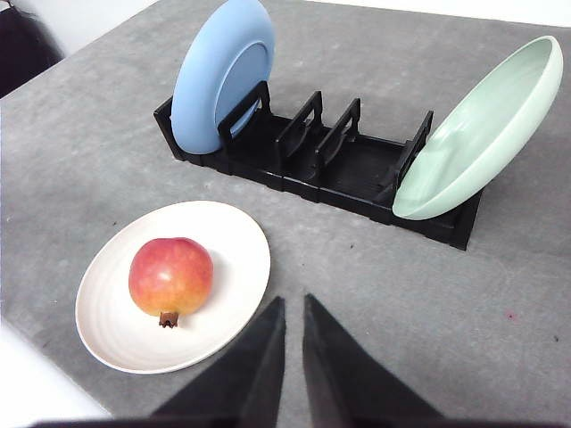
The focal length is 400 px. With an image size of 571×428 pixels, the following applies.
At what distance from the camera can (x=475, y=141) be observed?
425 mm

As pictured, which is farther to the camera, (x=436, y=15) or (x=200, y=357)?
(x=436, y=15)

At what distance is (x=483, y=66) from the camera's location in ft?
1.994

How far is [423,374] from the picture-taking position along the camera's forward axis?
1.111 ft

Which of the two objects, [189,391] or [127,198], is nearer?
[189,391]

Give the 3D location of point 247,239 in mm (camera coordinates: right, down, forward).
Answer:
(-51, 29, 446)

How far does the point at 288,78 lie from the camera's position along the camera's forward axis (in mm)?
673

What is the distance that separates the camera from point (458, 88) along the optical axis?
583mm

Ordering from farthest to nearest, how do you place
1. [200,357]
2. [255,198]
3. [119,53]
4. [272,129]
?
[119,53] → [272,129] → [255,198] → [200,357]

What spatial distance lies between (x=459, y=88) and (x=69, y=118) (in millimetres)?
633

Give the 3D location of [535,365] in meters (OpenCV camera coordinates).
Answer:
(0.197, 0.124, 0.330)

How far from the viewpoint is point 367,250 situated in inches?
16.86

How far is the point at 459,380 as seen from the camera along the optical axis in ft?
1.087

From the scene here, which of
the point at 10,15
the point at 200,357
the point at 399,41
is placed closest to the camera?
the point at 200,357

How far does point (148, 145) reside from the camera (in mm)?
611

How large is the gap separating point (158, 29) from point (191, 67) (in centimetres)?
57.0

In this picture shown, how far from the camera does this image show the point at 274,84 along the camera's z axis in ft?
2.197

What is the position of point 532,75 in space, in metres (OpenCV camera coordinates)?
(0.220, -0.127, 0.374)

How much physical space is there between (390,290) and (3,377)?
1.278ft

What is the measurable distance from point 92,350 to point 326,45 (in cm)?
60.2

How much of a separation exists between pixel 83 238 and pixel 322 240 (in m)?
0.299

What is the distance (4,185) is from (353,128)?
516 mm

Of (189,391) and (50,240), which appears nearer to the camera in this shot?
(189,391)
